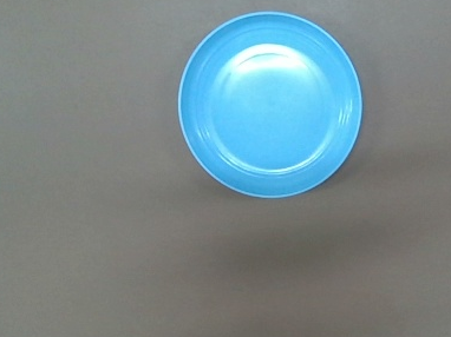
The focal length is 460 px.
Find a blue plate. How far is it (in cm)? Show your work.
Location: (272, 104)
Endpoints: (204, 39), (335, 170)
Apparent size = sqrt((335 - 204)^2 + (170 - 39)^2) = 185 px
Real size ≈ 19.7 cm
Distance from the camera = focal length * real size / apparent size = 460 * 19.7 / 185 = 49.0 cm
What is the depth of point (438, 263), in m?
0.565
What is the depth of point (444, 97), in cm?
51.1
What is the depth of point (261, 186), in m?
0.521
